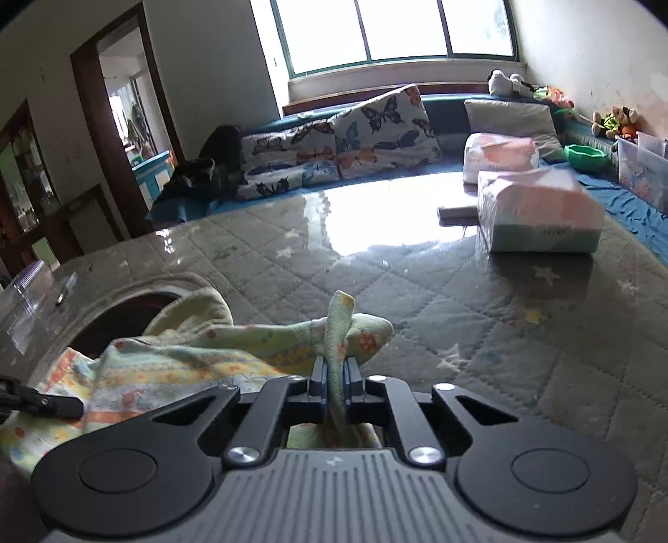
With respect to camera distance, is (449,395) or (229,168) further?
(229,168)

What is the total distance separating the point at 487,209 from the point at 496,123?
5.574ft

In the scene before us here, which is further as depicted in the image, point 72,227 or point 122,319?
point 72,227

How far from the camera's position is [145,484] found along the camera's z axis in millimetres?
41

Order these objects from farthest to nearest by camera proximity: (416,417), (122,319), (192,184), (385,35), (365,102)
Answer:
(385,35), (365,102), (192,184), (122,319), (416,417)

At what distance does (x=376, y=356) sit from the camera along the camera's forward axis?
0.201 m

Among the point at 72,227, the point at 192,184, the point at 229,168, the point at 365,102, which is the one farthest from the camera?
the point at 72,227

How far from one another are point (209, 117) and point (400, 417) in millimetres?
2262

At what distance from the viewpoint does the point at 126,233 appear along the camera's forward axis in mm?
2370

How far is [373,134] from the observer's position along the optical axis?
1589mm

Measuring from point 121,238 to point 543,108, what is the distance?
3471 millimetres

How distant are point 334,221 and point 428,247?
0.137 m

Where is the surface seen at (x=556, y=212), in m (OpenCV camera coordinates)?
(0.198, -0.069, 0.218)

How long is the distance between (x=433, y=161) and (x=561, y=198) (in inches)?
60.34

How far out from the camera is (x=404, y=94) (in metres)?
1.483

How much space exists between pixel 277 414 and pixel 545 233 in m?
0.270

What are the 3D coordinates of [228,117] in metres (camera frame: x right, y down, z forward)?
(-0.710, -1.160, 1.776)

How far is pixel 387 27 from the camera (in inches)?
73.71

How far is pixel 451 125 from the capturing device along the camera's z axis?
158.2 centimetres

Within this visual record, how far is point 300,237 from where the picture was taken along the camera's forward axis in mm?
370

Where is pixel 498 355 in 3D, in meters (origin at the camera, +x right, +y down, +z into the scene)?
(0.106, 0.042, 0.177)

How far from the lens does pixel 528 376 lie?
15.8 cm

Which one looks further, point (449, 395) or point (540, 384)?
point (540, 384)
